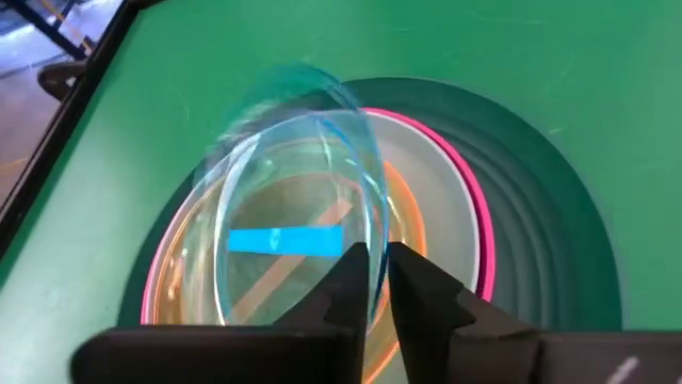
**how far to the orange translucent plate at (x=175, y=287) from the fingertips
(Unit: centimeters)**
I'd put it at 11.6 centimetres.

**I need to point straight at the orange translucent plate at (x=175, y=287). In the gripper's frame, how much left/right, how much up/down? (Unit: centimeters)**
Move 9.5 centimetres left and 4.6 centimetres down.

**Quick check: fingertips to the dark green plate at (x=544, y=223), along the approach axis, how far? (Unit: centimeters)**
5.0 centimetres forward.

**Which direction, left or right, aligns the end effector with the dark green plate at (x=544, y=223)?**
Right, I think.

